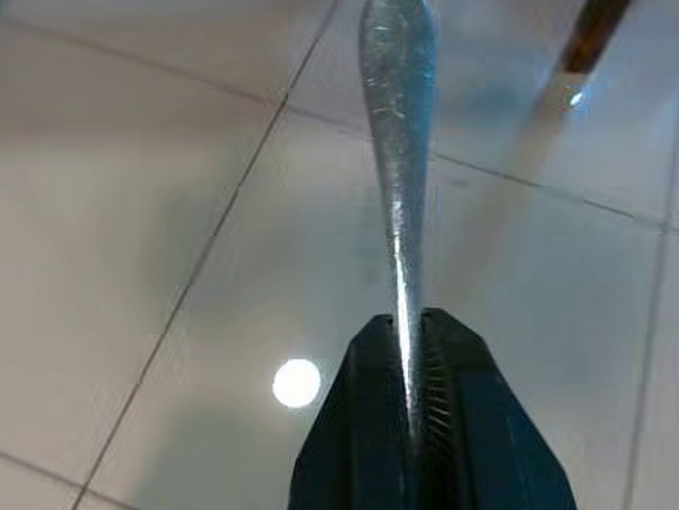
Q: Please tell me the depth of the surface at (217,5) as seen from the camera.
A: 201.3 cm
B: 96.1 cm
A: B
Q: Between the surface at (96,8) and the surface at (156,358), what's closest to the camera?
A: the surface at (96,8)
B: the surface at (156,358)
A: B
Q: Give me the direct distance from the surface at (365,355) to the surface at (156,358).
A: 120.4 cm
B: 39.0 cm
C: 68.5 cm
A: C
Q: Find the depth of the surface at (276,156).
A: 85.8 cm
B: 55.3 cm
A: A
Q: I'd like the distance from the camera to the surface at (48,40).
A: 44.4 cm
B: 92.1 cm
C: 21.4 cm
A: B
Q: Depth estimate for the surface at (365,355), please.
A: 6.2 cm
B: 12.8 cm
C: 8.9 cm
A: C
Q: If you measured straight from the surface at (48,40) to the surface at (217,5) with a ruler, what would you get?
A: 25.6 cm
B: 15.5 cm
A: A
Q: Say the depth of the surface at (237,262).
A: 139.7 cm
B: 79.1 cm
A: B
